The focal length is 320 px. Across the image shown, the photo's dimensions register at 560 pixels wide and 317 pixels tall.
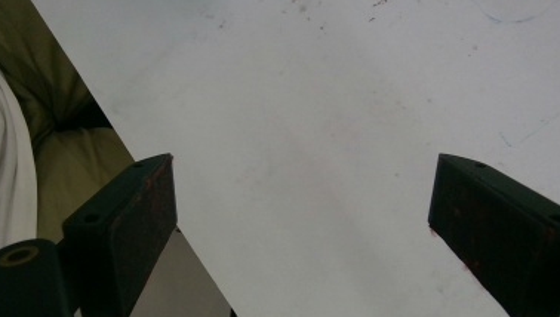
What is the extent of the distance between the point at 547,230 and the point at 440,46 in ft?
0.697

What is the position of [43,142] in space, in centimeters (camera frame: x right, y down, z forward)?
(-30.8, -2.0, 40.9)

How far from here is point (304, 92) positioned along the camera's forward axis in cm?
24.0

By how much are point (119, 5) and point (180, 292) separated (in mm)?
617

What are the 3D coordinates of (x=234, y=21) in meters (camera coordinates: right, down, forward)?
(-0.035, -0.106, 0.246)

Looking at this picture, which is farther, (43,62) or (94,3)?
(43,62)

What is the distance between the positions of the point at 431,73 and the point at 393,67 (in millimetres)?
28

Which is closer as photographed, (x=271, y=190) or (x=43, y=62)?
(x=271, y=190)

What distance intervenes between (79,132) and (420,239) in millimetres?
429

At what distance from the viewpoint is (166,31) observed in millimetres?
250

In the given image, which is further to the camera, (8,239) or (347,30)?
(8,239)

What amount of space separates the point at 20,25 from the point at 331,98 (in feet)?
1.376

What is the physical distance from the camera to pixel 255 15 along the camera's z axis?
0.807ft

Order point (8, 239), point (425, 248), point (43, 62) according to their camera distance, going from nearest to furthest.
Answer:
point (425, 248) < point (8, 239) < point (43, 62)

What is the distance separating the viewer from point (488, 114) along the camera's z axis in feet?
0.772

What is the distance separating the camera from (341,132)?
0.237 metres

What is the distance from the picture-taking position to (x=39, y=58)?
0.405 m

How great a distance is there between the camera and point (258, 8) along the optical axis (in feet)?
0.809

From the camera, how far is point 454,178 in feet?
0.288

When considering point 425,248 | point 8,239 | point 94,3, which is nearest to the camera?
point 425,248

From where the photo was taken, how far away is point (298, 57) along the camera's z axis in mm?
242

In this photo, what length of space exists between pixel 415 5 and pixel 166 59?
0.637ft

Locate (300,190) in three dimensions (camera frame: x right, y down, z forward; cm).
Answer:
(1.4, 2.3, 23.6)
